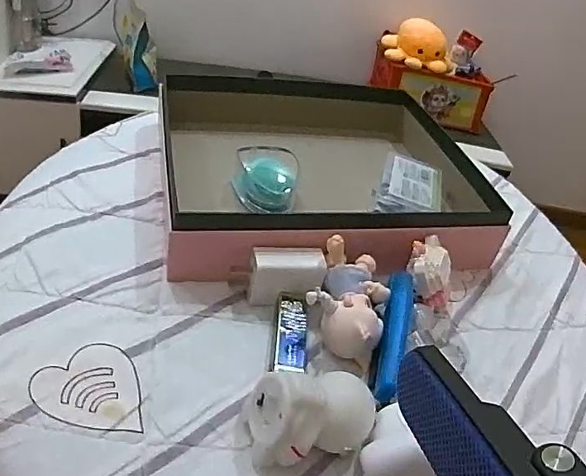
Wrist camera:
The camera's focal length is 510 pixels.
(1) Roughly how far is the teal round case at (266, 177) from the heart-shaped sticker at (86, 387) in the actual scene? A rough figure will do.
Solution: 223 mm
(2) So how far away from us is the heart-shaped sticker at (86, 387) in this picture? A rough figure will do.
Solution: 266 mm
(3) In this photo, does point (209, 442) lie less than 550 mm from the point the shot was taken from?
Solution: yes
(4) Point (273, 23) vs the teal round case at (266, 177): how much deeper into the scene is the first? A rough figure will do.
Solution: 996 mm
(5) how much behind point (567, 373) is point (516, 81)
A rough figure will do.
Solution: 1207 mm
